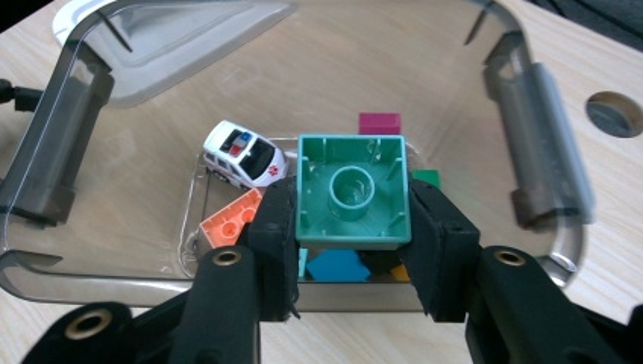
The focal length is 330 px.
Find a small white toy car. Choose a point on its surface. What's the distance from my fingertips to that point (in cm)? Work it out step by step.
Where the fingertips would meet: at (347, 201), depth ≈ 11.2 cm
Small white toy car: at (244, 158), depth ≈ 24.2 cm
Forward = object depth − fingertip depth = 24.2 − 11.2 = 13.0 cm
Right of the fingertips ≈ -6.5 cm
Down from the fingertips ≈ -2.4 cm
Total distance = √(forward² + right² + down²) = √(13.0² + (-6.5)² + (-2.4)²) = 14.7 cm
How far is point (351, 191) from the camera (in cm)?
10.9
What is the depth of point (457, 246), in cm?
7.3
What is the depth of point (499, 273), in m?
0.07
